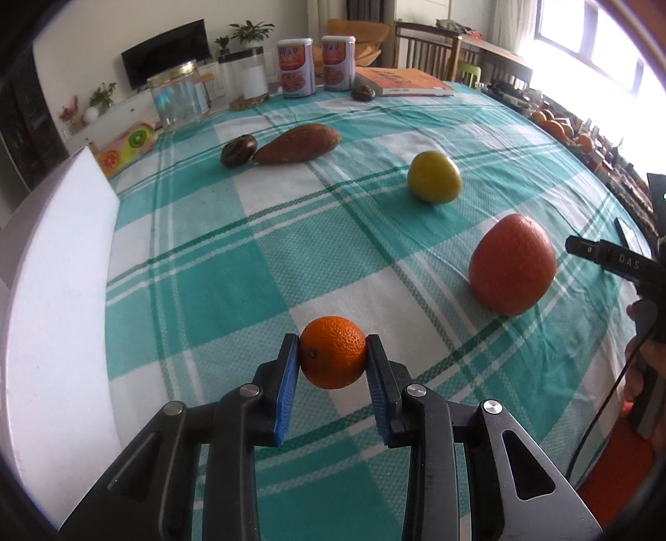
camera to the surface at (331, 371) distance pls
about 102 mm
Of the two, the surface at (399, 224) and the surface at (376, 122), which one is farther back?
the surface at (376, 122)
Verify: the surface at (540, 297) has smaller depth from the camera than the surface at (369, 207). True or false?
true
Is distance camera to the surface at (244, 241) smaller than 100 mm? True or false?
false
How far does the camera sit from the surface at (355, 307)?
about 165 mm
How far apart are the surface at (369, 207) and the surface at (331, 371) in real space, point to point?
about 154 mm
What's the spatial distance between the surface at (244, 241) and the surface at (376, 122)?
about 267 mm
